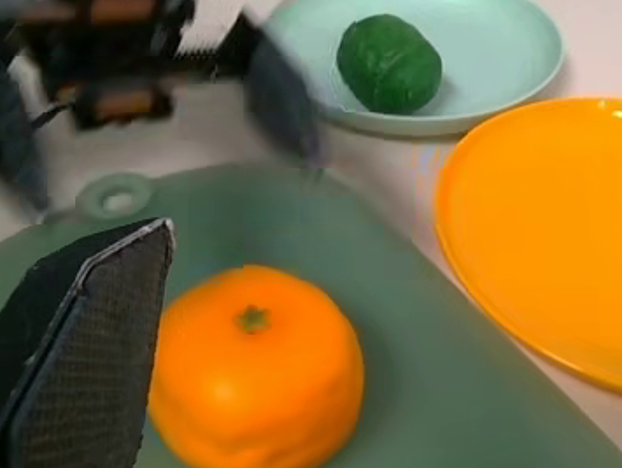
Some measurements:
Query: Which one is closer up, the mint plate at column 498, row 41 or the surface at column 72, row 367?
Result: surface at column 72, row 367
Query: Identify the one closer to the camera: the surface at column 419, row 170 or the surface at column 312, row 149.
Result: surface at column 312, row 149
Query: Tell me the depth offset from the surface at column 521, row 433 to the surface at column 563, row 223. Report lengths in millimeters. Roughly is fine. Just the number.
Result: 78
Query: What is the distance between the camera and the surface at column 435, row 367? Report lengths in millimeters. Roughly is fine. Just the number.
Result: 274
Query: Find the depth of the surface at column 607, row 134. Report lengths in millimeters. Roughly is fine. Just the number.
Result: 380
